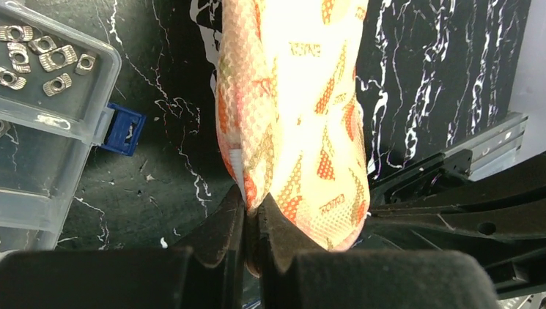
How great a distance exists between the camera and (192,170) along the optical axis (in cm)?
24.2

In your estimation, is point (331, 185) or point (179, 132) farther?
point (179, 132)

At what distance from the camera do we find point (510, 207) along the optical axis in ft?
0.637

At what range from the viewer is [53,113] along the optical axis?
175mm

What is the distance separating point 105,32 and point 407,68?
1.016ft

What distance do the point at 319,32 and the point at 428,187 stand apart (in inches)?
14.13

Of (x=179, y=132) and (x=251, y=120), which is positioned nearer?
(x=251, y=120)

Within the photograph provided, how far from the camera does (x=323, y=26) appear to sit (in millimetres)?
160

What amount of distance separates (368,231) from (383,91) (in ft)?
0.574

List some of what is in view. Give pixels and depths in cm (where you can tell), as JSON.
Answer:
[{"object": "clear plastic box", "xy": [17, 128]}, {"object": "blue latch", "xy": [124, 130], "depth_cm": 18.0}]

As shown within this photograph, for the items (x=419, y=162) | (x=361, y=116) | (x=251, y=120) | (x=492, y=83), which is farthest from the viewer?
(x=492, y=83)

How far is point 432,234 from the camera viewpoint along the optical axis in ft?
0.725

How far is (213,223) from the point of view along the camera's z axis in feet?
0.316

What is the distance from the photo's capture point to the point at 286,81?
0.498 ft

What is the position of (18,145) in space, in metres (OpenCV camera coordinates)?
(-0.146, -0.005, 0.172)

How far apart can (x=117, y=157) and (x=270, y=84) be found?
13.5cm

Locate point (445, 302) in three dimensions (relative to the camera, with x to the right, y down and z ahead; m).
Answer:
(0.017, 0.014, 0.031)

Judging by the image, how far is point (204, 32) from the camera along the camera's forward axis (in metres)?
0.218
